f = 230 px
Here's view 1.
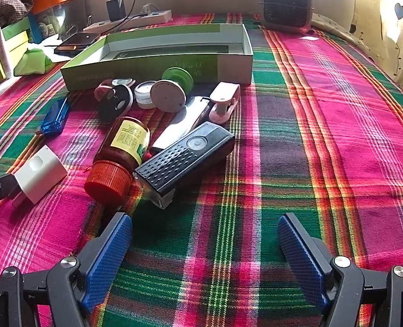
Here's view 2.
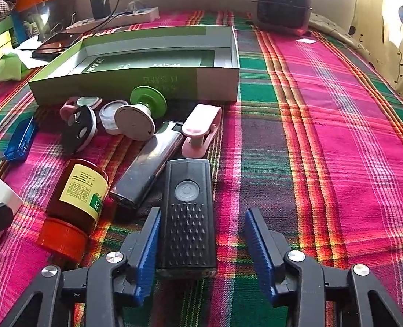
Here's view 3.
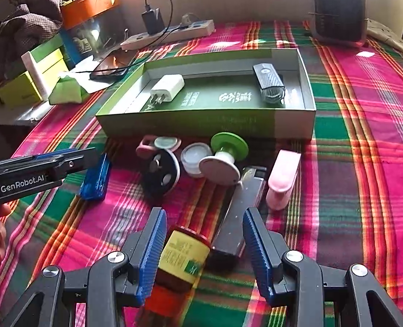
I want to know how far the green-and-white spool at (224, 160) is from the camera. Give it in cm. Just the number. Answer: 16.3
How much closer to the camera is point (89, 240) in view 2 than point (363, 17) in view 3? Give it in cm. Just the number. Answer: 14.4
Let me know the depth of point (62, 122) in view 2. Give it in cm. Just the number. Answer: 19.7
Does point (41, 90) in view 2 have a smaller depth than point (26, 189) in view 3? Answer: No.
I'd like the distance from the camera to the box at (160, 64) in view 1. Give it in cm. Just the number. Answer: 22.4
